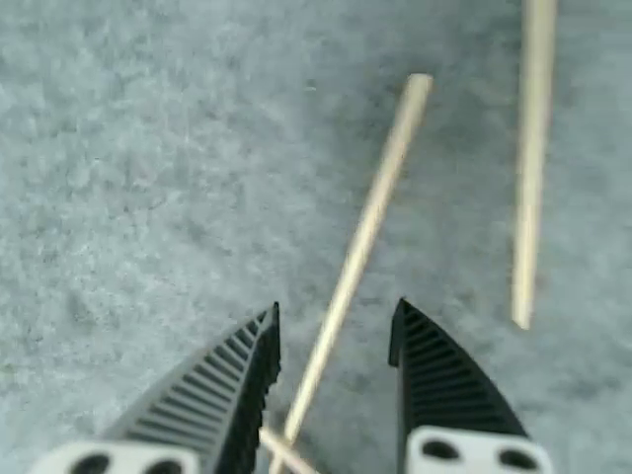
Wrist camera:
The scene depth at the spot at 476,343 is 19 cm.
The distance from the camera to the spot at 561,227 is 17 cm.
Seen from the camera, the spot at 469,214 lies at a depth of 17 cm.
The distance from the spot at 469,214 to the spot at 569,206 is 3 cm.
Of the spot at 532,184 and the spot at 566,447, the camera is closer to the spot at 532,184.
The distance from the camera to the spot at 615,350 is 19 cm.
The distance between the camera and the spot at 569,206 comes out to 17 cm.
